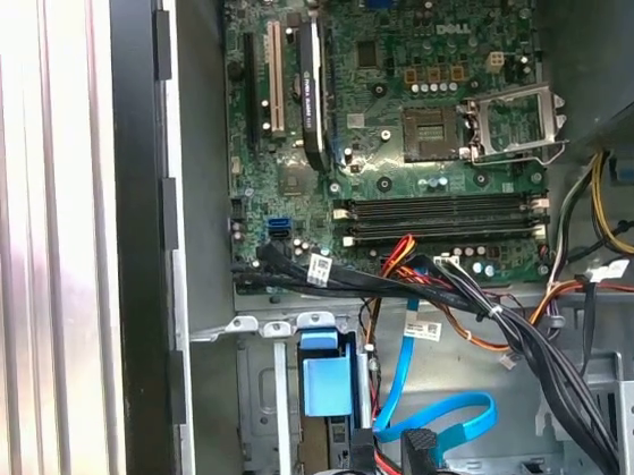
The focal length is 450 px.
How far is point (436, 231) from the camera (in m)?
0.337
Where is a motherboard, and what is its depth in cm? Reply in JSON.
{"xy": [387, 119], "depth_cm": 35.2}
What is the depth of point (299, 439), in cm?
20.9
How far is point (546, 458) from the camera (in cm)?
35.6
